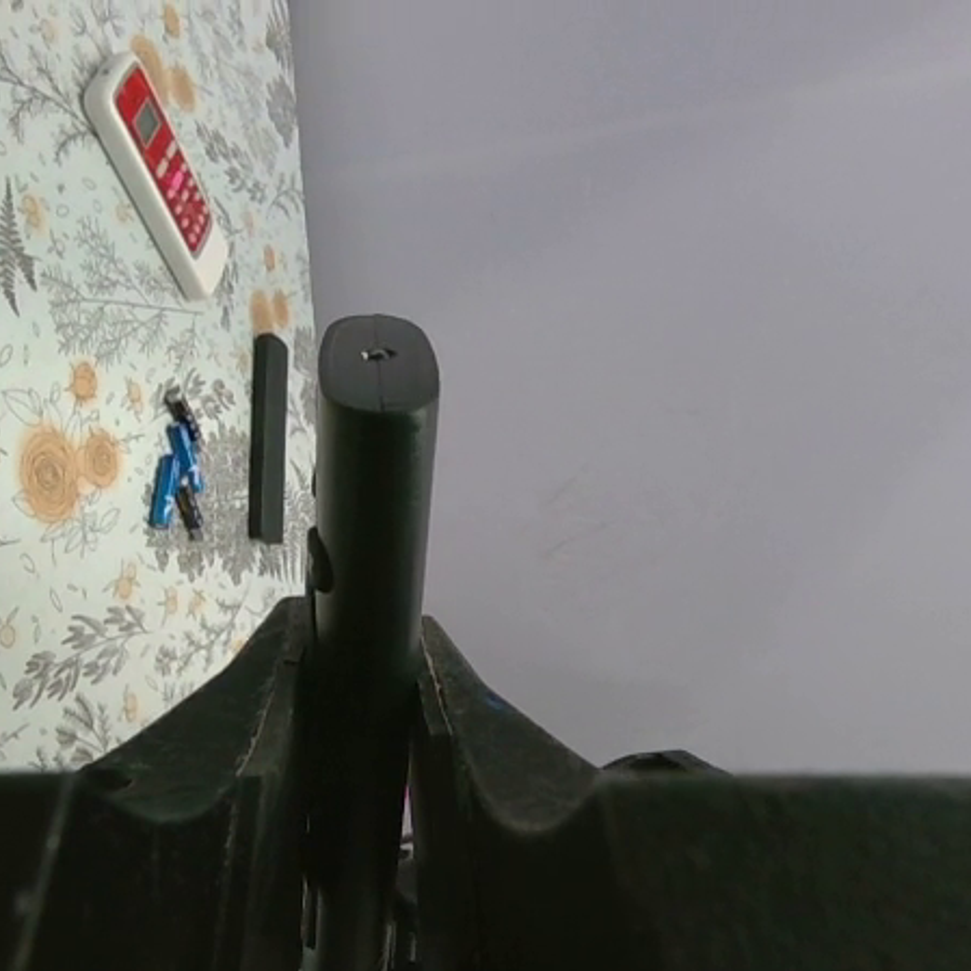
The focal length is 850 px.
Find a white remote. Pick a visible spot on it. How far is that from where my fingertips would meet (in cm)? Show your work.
Where the fingertips would meet: at (362, 629), depth ≈ 14.9 cm
White remote: at (124, 113), depth ≈ 43.7 cm
Forward = object depth − fingertip depth = 43.7 − 14.9 = 28.8 cm
Right of the fingertips ≈ -12.6 cm
Down from the fingertips ≈ -23.2 cm
Distance = √(forward² + right² + down²) = √(28.8² + (-12.6)² + (-23.2)²) = 39.1 cm
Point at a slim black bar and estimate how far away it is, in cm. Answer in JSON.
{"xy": [379, 377], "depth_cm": 9.2}
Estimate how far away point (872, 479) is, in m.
0.664
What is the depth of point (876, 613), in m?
0.675
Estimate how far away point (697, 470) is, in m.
0.701
